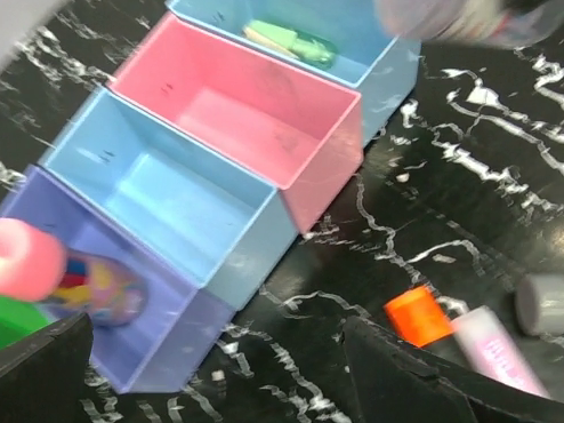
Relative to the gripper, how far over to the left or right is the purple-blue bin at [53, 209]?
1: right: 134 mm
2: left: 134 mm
2

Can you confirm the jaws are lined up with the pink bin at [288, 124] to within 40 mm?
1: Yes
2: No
2

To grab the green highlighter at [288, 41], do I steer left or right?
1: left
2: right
2

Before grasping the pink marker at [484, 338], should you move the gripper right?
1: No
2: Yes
2

